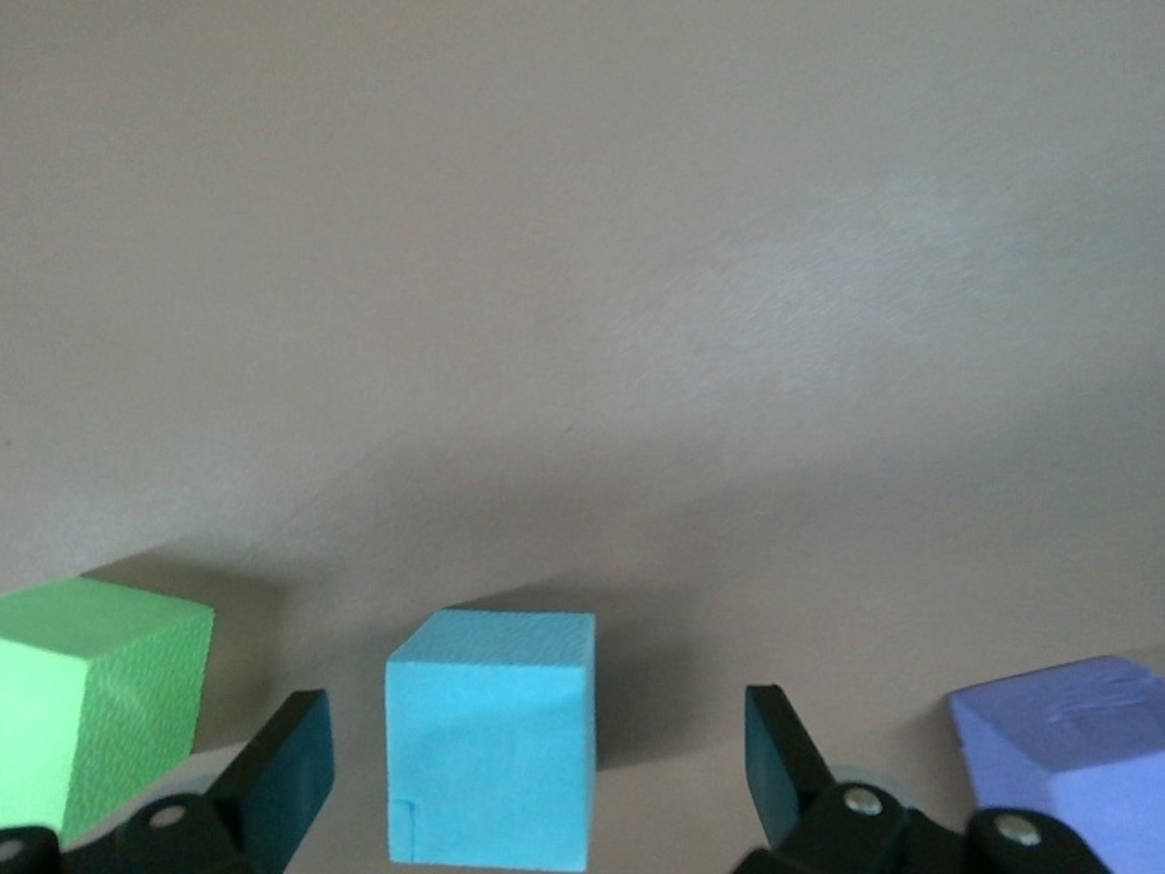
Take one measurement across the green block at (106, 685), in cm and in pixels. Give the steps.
True size ≈ 8.3 cm
Opposite edges: (106, 583), (106, 814)
Apparent size = 814 - 583 = 231 px
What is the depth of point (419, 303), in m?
0.27
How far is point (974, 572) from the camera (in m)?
0.25
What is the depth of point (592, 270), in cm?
25.9
